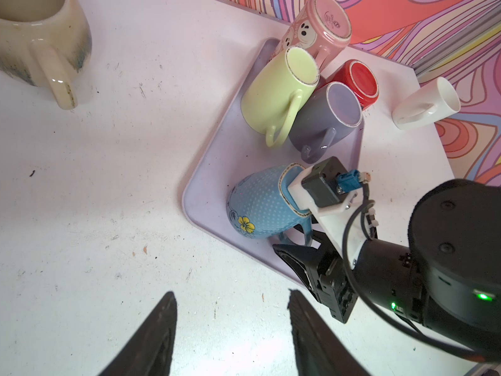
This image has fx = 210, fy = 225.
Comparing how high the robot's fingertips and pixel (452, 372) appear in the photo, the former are higher.
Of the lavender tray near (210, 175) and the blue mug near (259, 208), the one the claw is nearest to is the blue mug.
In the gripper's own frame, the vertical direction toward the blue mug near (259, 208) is down.
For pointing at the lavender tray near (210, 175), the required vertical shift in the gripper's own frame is down.
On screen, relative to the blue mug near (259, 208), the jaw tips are lower.
